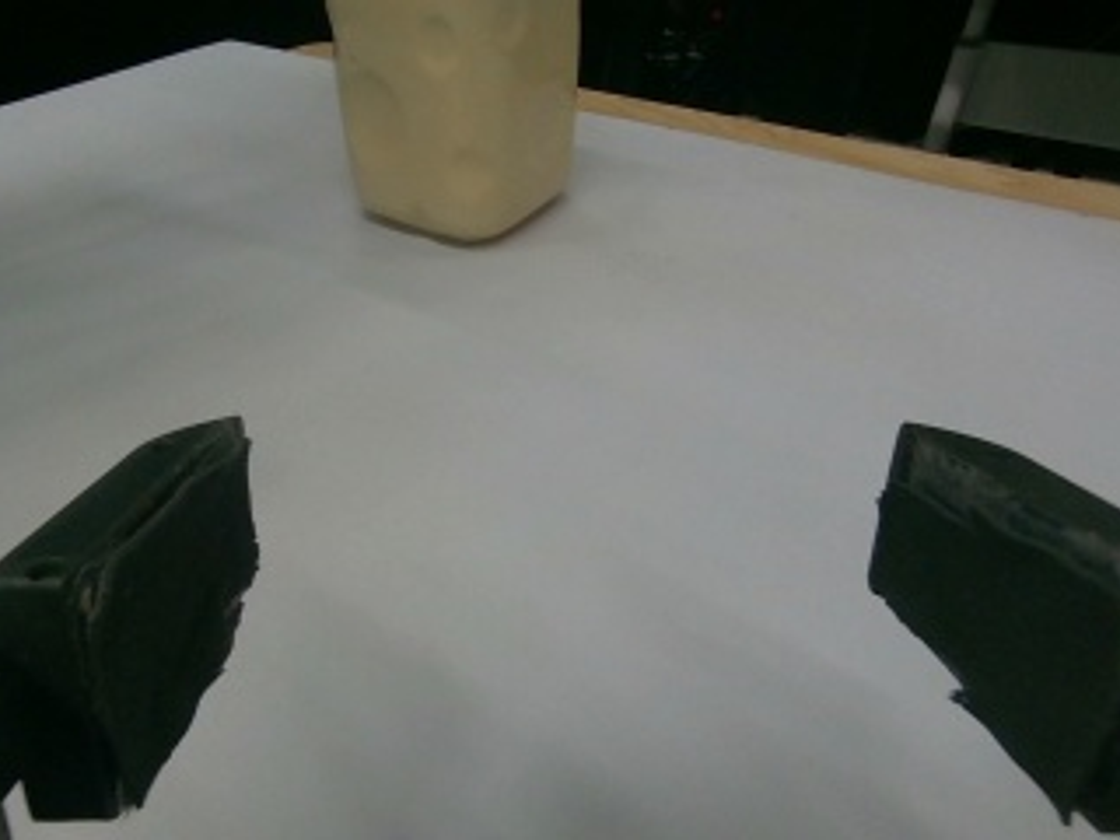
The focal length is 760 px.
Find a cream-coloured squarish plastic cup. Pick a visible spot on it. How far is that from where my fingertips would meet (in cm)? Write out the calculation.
Where the fingertips would meet: pixel (545, 463), depth ≈ 11.2 cm
Cream-coloured squarish plastic cup: pixel (456, 68), depth ≈ 27.5 cm
Ahead = object depth - fingertip depth = 27.5 - 11.2 = 16.3 cm
Right of the fingertips ≈ -1.9 cm
Down from the fingertips ≈ -13.4 cm
Distance = √(ahead² + right² + down²) = √(16.3² + (-1.9)² + (-13.4)²) = 21.2 cm
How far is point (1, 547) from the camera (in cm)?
20.4
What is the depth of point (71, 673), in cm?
6.1
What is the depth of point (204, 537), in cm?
7.9
